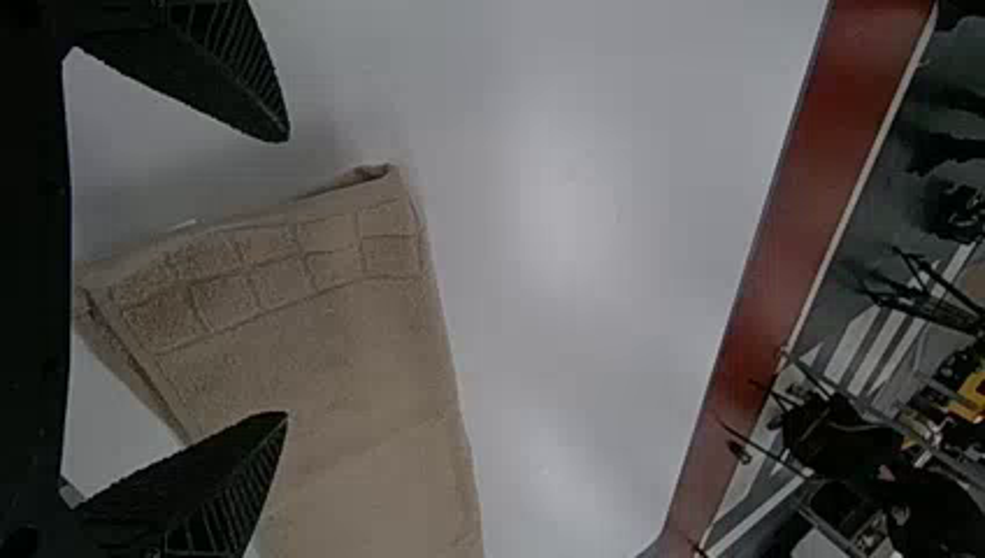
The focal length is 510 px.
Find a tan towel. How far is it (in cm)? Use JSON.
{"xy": [268, 310], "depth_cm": 27.0}
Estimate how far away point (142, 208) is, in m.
0.218
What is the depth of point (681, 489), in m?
3.674
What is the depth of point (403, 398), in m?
0.361
